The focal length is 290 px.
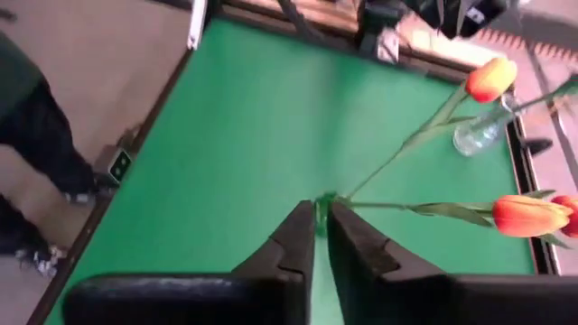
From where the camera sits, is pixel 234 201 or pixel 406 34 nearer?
pixel 234 201

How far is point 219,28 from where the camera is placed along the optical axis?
663 millimetres

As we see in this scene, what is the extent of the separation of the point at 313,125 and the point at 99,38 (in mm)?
1644

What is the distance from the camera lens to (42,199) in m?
1.196

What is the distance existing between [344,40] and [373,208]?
1.368 feet

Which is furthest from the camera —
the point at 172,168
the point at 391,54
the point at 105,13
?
the point at 105,13

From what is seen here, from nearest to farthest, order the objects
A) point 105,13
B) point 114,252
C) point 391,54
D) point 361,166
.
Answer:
point 114,252 → point 361,166 → point 391,54 → point 105,13

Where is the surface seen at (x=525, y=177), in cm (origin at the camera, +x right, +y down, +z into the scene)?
(47.5, 2.5, 59.4)

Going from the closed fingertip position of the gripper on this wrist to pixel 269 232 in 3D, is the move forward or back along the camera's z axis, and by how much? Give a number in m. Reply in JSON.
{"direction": "forward", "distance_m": 0.358}

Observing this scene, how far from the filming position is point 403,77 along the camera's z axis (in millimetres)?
686

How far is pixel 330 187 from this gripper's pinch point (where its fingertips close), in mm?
418

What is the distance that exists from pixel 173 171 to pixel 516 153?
27.28 inches

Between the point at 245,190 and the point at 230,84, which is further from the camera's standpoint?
the point at 230,84

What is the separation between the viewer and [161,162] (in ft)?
1.614

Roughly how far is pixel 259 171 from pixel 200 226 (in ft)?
0.442

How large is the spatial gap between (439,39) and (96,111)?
4.829 ft

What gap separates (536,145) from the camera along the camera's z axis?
0.616 m

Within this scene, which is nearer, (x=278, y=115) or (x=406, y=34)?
(x=278, y=115)

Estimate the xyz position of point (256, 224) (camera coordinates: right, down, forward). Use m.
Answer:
(-0.058, 0.095, 0.471)

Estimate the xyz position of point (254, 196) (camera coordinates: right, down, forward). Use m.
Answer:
(-0.065, 0.052, 0.492)

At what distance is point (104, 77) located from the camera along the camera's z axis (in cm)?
149.1

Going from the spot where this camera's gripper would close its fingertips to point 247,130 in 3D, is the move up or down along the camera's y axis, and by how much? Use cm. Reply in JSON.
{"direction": "up", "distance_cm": 8.3}

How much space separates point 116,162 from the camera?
0.434 m

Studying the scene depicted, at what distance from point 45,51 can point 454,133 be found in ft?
6.372

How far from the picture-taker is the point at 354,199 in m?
0.520

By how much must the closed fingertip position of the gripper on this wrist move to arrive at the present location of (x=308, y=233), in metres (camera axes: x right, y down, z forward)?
(-0.007, 0.000, -0.032)

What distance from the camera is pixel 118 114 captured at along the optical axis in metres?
1.390
